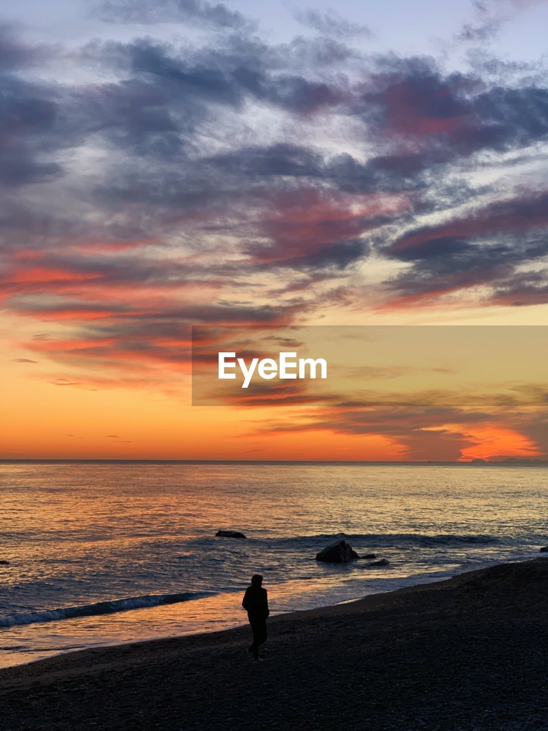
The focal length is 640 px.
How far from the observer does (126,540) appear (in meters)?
59.4

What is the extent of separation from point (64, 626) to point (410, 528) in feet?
165

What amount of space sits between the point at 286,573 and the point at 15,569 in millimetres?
18260

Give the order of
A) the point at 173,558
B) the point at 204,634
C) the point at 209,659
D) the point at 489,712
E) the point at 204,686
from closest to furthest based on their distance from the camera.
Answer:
the point at 489,712
the point at 204,686
the point at 209,659
the point at 204,634
the point at 173,558

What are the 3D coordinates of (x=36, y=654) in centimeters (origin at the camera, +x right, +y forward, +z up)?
(-852, 2294, -1036)

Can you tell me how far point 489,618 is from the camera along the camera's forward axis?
71.7 ft

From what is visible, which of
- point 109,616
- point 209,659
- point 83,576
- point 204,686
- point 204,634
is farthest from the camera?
point 83,576

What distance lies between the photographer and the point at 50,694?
639 inches

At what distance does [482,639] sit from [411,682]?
15.5 feet

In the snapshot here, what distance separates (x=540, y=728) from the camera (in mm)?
11430

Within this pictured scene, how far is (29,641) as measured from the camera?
83.3 feet

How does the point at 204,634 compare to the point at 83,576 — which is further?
the point at 83,576

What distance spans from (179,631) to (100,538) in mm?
37338

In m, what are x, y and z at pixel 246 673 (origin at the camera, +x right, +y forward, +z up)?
(-0.72, 16.67, -8.02)

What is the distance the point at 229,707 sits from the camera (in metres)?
13.8

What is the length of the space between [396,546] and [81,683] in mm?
42876

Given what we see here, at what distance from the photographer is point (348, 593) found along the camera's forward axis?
34656 millimetres

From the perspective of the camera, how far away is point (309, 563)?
46.4m

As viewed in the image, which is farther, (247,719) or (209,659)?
(209,659)

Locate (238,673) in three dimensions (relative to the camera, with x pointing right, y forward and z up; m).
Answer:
(-0.92, 16.81, -8.07)

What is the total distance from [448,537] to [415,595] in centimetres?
3281

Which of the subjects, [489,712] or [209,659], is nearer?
[489,712]

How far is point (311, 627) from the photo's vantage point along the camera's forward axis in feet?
77.6
